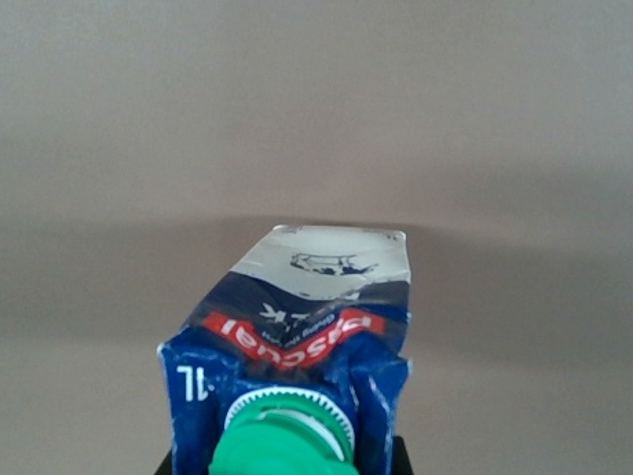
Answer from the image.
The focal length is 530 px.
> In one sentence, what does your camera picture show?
A blue and white Pascual milk carton with a green cap is seen from its capped end against a plain greyish-beige surface.
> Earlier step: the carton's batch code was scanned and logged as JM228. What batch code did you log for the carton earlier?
JM228
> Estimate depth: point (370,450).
11.8 cm.
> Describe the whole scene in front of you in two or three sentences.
A one-litre carton in blue and white, with a red Pascual label, is at the bottom of the view with its green screw cap nearest the camera. Small dark parts, probably your gripper, show on either side of the cap. The rest of the scene is a plain greyish-beige surface with soft shadows and nothing else on it.
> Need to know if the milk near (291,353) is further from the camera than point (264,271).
No.
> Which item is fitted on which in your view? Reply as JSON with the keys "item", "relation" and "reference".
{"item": "green cap", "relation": "on", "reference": "blue and white carton"}
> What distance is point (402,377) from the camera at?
11.9 cm.
